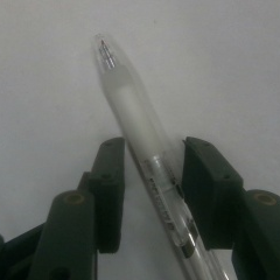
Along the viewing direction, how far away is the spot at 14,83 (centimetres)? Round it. 11 centimetres.
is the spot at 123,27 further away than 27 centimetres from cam No.
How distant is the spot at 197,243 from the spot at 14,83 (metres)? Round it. 0.10 metres.
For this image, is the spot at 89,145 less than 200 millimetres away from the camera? Yes.
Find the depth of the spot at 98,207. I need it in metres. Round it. 0.07 metres.
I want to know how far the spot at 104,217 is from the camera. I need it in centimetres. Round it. 7 centimetres.
